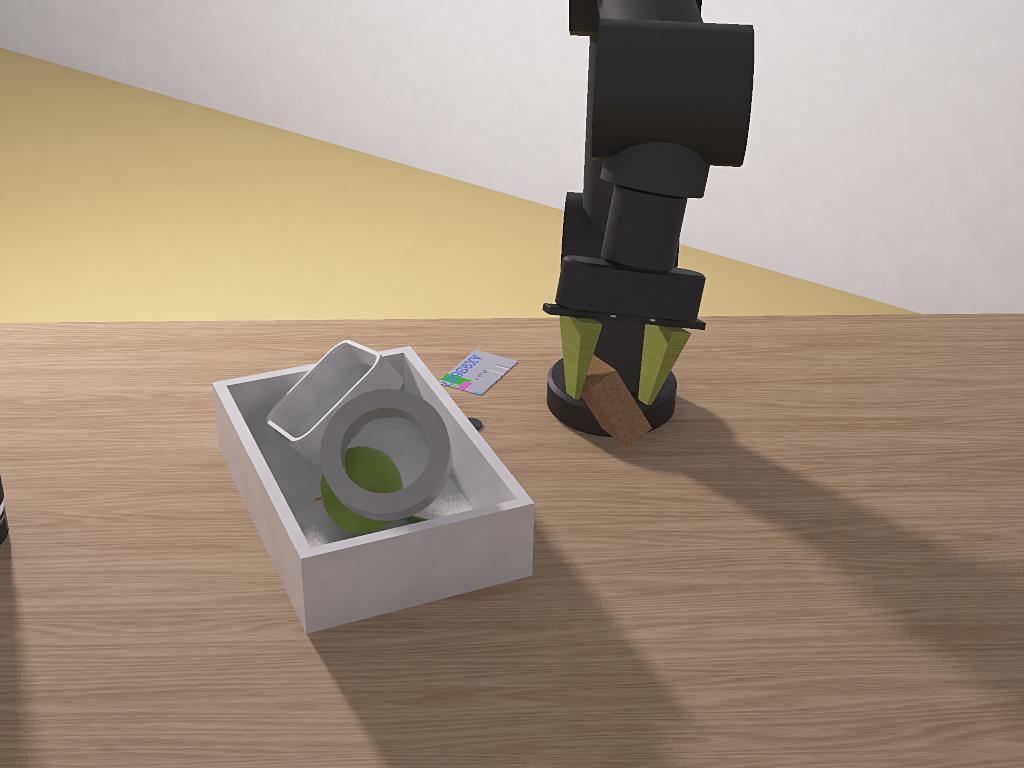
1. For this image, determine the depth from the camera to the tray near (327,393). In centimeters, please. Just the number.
131
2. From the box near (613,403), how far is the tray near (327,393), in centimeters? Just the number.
38
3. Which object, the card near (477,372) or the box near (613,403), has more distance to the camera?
card
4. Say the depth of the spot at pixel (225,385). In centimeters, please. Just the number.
129
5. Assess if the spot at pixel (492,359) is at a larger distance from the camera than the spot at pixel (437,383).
yes
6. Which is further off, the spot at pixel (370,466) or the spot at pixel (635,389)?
spot at pixel (635,389)
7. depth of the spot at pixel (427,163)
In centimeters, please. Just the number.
436
